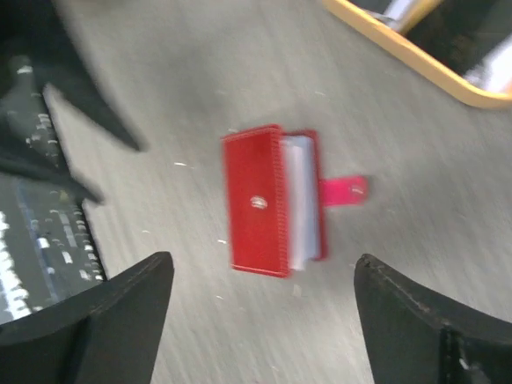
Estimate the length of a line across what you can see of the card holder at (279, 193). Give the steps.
True size ≈ 10.8 cm
Edges: (228, 204), (367, 194)
Size in the image = √((367 − 228)² + (204 − 194)²) = 139 px
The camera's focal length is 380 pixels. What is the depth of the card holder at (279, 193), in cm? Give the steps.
Depth = focal length × true size / size in the image = 380 × 10.8 / 139 = 29.5 cm
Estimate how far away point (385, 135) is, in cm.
28.5
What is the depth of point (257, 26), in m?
0.310
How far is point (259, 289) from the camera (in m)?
0.323
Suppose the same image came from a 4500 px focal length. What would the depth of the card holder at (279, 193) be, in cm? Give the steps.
Depth = focal length × true size / size in the image = 4500 × 10.8 / 139 = 349.6 cm
